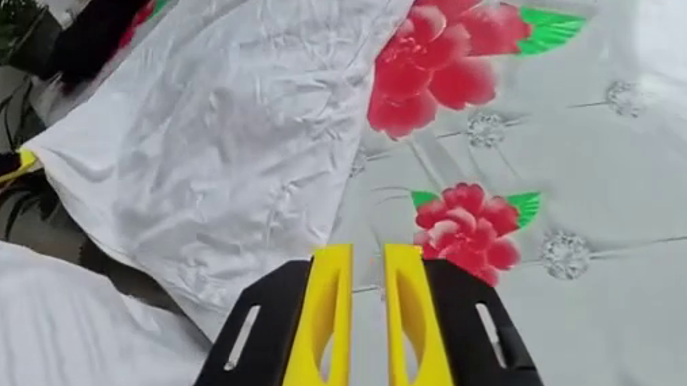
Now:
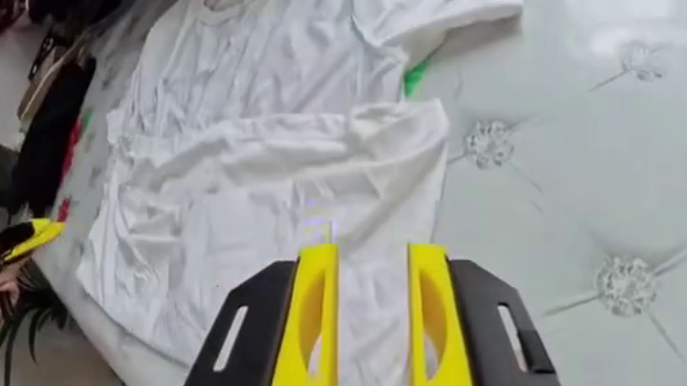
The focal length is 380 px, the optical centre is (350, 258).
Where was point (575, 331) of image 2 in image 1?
[679, 259]
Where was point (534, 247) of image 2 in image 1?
[654, 186]
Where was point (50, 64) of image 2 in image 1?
out of view
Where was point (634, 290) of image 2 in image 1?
out of view
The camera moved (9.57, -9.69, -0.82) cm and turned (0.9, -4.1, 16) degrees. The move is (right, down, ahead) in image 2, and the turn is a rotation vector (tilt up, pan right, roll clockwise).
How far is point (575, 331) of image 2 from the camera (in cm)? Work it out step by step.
Same point in image 1: (679, 259)
Lens distortion: too large to triangulate
Depth ≈ 18.5 cm
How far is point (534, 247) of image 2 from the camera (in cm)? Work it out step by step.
Same point in image 1: (654, 186)
Lens distortion: too large to triangulate
Depth ≈ 20.3 cm
